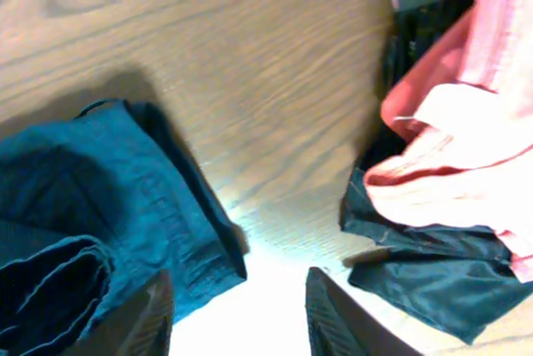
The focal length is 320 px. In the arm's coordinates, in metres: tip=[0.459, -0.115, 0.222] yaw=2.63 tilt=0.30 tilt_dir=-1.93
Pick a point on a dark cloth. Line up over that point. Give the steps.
Dark cloth: at (437, 277)
Going straight down, the gripper lands at: (248, 180)
Gap right in the picture ~ 0.191 m
Gap up in the picture ~ -0.093 m
Picture right, in the arm's axes = (cos(yaw), sin(yaw)) = (cos(2.63), sin(2.63)) = (-0.872, 0.490)
Picture up, in the arm's axes = (-sin(yaw), cos(yaw)) = (-0.490, -0.872)
Move = gap right * picture right + gap up * picture up = 0.191 * (-0.872, 0.490) + (-0.093) * (-0.490, -0.872) = (-0.121, 0.175) m
New position = tip + move = (0.459, -0.115) + (-0.121, 0.175) = (0.338, 0.060) m
Length of the move = sqrt((-0.121)**2 + 0.175**2) = 0.213 m
Lined up before moving (within 0.02 m)? 0.213 >= 0.02, so no
